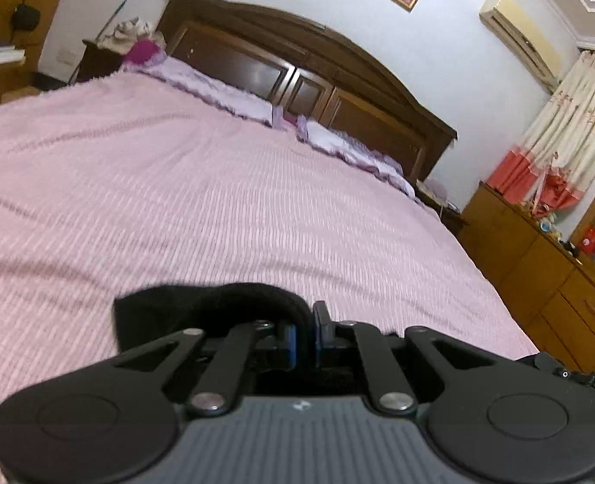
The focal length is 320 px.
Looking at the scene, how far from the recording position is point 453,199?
8.050ft

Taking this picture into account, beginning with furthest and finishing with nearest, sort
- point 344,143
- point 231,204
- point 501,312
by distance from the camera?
1. point 344,143
2. point 501,312
3. point 231,204

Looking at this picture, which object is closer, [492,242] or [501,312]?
[501,312]

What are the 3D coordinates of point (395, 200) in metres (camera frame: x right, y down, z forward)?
(0.428, -0.181, 1.379)

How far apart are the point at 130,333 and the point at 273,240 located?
0.318m

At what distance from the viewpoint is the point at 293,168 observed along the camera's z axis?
3.395 ft

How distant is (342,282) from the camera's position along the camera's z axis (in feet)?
1.763

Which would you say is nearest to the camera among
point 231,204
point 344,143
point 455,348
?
point 455,348

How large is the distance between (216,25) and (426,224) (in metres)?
1.670

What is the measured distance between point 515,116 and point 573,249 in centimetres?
123.2

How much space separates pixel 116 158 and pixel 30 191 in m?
0.221

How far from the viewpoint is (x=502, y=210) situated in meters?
2.114

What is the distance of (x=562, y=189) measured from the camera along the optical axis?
6.126ft

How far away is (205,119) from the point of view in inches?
41.93

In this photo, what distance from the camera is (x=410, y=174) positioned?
85.27 inches

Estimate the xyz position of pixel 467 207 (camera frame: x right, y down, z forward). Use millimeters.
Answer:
(1442, -283, 2483)

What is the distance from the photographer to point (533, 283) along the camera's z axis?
1641 millimetres

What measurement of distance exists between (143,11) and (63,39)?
67.7cm

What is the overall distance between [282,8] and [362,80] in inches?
28.17

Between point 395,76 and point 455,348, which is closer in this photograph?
point 455,348

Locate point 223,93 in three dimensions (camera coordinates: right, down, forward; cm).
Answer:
(-36.7, -72.4, 145.1)

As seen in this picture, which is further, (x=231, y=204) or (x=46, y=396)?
(x=231, y=204)

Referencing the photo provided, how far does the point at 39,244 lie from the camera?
27.7 centimetres
